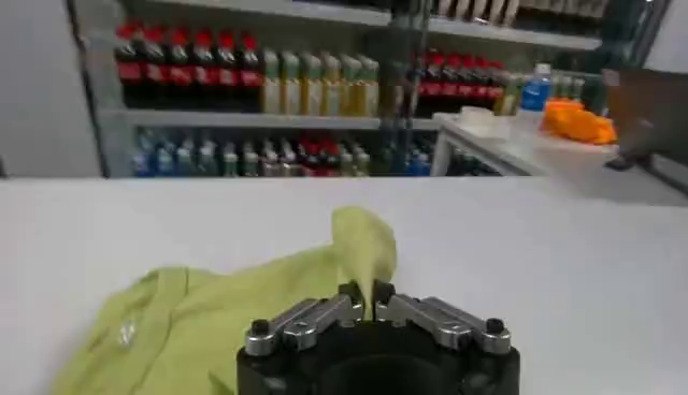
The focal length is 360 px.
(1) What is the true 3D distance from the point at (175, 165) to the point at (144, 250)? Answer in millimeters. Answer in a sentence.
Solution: The point at (144, 250) lies at a distance from the point at (175, 165) of about 924 millimetres.
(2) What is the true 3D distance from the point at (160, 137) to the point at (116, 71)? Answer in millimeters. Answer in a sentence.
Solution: The point at (116, 71) lies at a distance from the point at (160, 137) of about 298 millimetres.
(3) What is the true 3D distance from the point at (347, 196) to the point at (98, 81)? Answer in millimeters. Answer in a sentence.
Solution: The point at (98, 81) lies at a distance from the point at (347, 196) of about 909 millimetres.
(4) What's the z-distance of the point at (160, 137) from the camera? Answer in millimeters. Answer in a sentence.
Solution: The depth of the point at (160, 137) is 1338 millimetres.
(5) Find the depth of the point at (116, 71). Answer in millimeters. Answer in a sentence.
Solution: The camera is separated from the point at (116, 71) by 1087 millimetres.
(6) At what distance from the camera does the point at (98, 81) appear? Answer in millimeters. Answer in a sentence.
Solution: The distance between the lens and the point at (98, 81) is 1002 millimetres.
